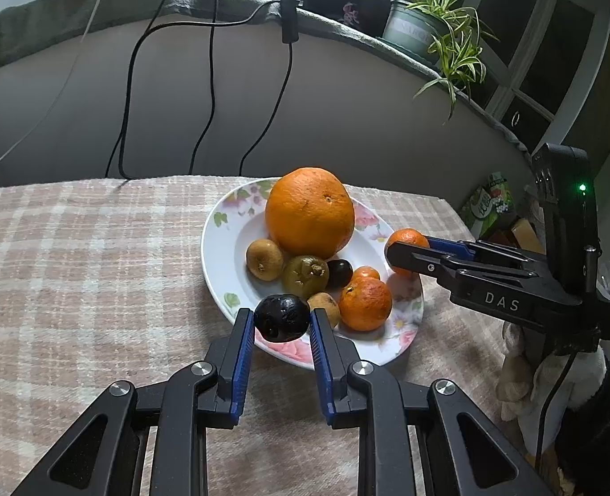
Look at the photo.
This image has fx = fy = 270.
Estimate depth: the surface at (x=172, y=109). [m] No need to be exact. That's 0.30 m.
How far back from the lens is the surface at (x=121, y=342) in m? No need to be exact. That's 0.13 m.
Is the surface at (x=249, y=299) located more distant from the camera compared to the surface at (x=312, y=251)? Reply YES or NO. NO
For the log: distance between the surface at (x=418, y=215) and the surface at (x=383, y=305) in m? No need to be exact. Estimated: 0.24 m.
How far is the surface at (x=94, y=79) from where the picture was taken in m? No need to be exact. Roughly 0.22 m from the viewpoint.
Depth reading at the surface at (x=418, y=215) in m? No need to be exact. 0.37 m or so.
